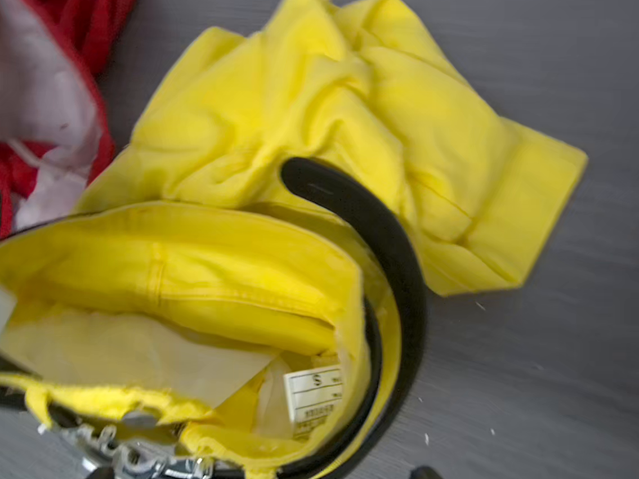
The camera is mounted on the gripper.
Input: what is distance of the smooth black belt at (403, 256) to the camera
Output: Approximately 245 mm.
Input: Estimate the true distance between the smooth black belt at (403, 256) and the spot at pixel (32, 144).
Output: Approximately 376 mm.
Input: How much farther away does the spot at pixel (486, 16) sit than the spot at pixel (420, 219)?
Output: Approximately 107 mm.
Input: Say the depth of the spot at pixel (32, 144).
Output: Approximately 357 mm.
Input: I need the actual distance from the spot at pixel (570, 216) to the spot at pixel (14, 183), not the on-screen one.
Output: Approximately 496 mm.
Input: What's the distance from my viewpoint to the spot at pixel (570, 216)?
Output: Approximately 306 mm.
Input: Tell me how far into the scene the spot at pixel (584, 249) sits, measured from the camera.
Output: Approximately 297 mm.
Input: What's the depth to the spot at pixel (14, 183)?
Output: Approximately 353 mm.
